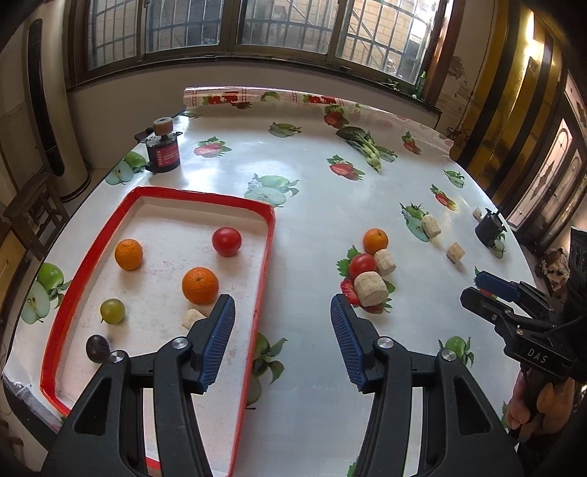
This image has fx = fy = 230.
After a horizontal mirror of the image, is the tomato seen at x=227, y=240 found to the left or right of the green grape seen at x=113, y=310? left
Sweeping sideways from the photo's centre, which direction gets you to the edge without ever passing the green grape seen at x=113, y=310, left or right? right
